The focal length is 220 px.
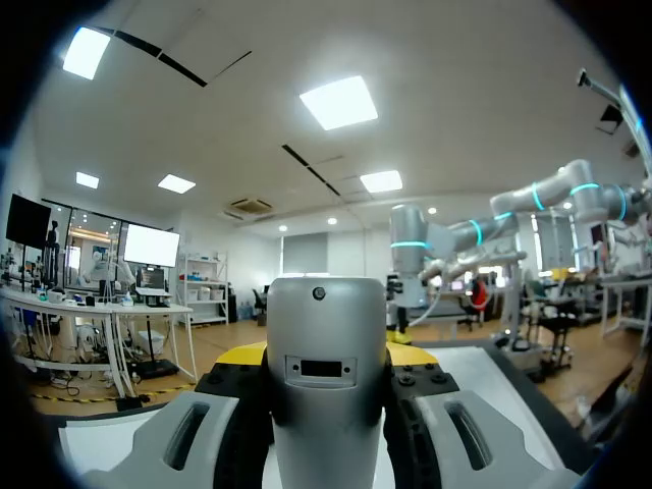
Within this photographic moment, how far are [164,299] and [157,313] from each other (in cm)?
45.9

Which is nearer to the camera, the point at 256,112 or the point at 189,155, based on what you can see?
the point at 256,112

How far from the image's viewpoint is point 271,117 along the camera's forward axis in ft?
6.203

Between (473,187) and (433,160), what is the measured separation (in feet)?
4.451

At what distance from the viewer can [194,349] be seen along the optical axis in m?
2.381

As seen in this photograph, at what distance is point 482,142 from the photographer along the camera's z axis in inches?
79.70

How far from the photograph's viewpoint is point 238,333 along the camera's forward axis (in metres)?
3.709

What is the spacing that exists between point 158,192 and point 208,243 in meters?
1.887

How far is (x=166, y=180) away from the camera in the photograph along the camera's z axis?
8.872 ft

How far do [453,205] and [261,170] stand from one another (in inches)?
148.69

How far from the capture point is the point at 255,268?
583.7 cm

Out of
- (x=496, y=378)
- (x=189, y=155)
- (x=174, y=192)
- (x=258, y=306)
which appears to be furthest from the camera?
(x=258, y=306)

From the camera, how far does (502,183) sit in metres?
2.919

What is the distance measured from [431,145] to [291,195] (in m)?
2.587

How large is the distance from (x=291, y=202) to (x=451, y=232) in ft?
12.882

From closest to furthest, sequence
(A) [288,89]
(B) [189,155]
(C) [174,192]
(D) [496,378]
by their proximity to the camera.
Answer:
(D) [496,378]
(A) [288,89]
(B) [189,155]
(C) [174,192]

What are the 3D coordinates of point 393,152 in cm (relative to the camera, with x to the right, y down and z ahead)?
(83.3, -132.2, 256.9)

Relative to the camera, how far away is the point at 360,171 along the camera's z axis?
3.091 m

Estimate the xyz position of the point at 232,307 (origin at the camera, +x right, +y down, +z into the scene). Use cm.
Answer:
(-239.9, 135.4, 477.9)

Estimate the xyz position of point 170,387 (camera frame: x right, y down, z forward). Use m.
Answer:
(-1.442, 1.223, 1.240)

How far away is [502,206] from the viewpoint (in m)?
0.606

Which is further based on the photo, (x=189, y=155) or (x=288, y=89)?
(x=189, y=155)

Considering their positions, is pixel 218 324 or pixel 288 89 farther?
pixel 218 324
